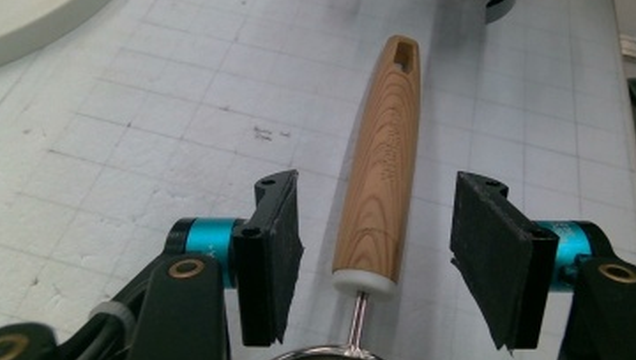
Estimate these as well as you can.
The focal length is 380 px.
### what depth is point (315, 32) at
About 19.4 cm.

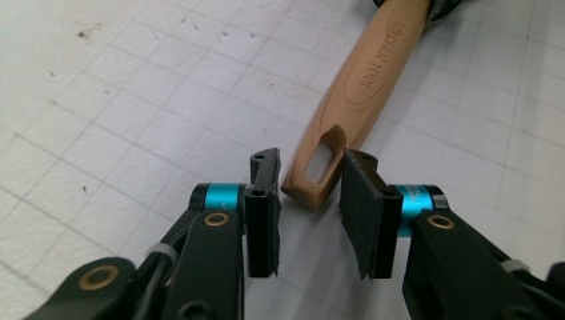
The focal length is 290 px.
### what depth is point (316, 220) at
About 10.9 cm.

